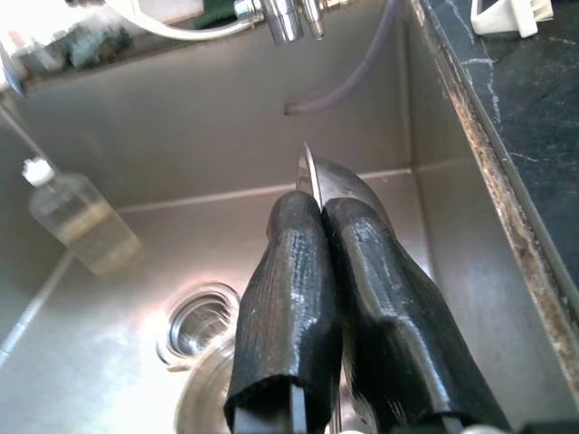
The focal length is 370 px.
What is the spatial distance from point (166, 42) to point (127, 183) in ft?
0.779

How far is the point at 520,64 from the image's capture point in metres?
0.159

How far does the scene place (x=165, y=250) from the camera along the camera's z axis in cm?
50.8

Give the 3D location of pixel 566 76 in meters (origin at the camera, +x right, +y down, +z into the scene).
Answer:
(0.111, -0.053, 0.145)

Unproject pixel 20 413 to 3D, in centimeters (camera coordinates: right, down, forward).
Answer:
(-29.6, 22.4, 39.6)

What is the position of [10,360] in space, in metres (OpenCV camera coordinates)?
(-0.347, 0.187, 0.448)

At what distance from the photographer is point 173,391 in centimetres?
36.4

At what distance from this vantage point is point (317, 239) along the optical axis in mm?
69

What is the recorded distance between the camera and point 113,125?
47.4 centimetres

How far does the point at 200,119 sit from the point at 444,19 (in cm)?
30.9

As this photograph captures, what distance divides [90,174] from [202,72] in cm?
25.8

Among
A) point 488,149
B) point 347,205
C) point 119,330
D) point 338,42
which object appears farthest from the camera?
point 119,330

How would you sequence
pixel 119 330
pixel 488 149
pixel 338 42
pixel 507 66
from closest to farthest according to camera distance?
pixel 488 149 < pixel 507 66 < pixel 338 42 < pixel 119 330

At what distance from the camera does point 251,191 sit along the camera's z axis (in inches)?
20.50

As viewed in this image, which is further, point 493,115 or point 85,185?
point 85,185

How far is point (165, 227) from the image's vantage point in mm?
537

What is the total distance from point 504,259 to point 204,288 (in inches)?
14.88

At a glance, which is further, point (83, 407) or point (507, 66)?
point (83, 407)

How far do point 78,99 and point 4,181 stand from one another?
0.146 meters

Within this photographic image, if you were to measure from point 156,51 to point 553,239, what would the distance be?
0.406m

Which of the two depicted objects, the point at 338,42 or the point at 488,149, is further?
the point at 338,42

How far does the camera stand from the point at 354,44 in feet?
1.165

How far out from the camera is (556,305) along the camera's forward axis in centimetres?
9.4
